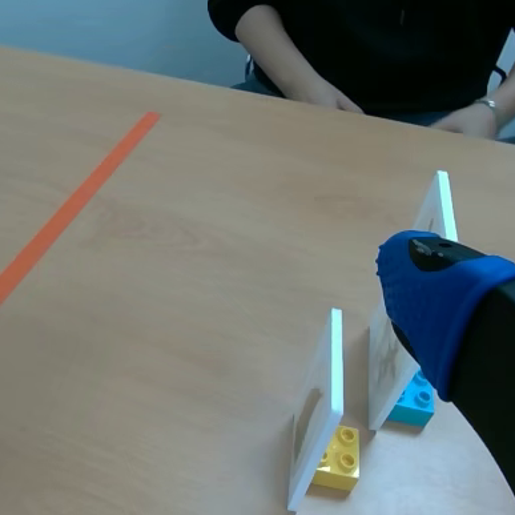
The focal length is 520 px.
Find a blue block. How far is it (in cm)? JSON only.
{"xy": [415, 406], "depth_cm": 33.8}
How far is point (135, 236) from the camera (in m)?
0.476
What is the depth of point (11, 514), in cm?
30.0
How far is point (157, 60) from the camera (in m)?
1.193
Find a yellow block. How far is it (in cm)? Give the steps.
Position in the image: (338, 465)
Edge pixels: (332, 487), (354, 430)
Span in pixels = sqrt((354 - 332)**2 + (487 - 430)**2) = 61 px
True span ~ 3.6 cm
Distance from the camera = focal length * true span / span in pixels = 520 * 3.6 / 61 = 30.7 cm
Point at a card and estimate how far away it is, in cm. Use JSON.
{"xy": [391, 366], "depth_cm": 32.2}
